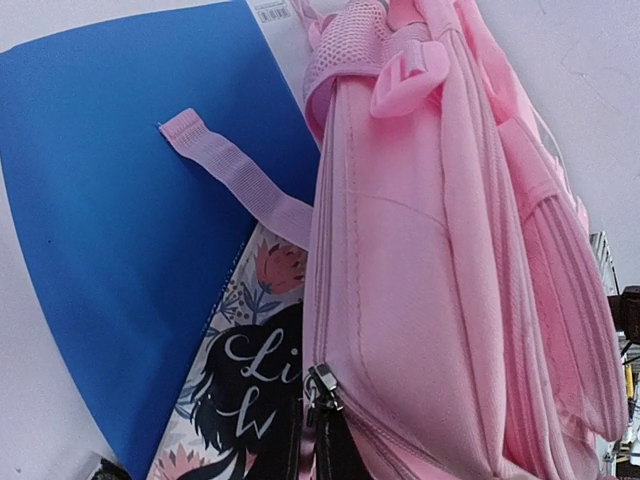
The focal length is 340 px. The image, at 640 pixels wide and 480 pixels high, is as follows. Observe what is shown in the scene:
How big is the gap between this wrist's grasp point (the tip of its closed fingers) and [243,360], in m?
0.08

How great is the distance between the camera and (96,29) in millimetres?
175

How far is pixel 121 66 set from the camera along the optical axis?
181 millimetres

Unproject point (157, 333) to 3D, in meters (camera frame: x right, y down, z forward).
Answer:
(-0.083, 0.054, 0.166)

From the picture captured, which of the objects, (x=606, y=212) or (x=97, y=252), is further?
(x=606, y=212)

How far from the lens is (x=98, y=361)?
5.84 inches

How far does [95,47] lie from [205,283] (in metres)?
0.18

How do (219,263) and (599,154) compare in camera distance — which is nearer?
(219,263)

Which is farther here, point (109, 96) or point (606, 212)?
point (606, 212)

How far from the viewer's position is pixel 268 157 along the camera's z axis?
0.22 m

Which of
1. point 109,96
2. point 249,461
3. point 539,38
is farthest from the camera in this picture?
point 539,38

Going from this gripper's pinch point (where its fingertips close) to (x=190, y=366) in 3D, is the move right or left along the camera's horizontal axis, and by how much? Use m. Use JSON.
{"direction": "left", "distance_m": 0.067}

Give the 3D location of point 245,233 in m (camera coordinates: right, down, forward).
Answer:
(-0.039, 0.000, 0.200)

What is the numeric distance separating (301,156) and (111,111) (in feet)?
0.42

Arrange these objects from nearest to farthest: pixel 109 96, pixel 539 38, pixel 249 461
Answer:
pixel 249 461, pixel 109 96, pixel 539 38

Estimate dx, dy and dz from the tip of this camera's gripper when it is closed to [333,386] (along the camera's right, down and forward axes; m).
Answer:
(0.005, -0.013, -0.013)

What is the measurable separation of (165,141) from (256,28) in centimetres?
12.6

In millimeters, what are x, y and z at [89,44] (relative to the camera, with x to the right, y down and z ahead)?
(-150, -128, 172)

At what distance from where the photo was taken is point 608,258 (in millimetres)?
521

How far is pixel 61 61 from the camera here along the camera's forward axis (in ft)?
0.53

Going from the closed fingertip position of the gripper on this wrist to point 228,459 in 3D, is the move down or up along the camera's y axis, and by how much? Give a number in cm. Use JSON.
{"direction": "down", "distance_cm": 6.1}

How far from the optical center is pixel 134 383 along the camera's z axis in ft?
0.51

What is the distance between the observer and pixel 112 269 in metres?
0.16

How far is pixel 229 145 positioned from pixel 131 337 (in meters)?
0.13

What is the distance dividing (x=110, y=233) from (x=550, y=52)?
0.66 metres

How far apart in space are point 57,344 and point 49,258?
46mm

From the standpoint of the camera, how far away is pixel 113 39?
0.591 ft
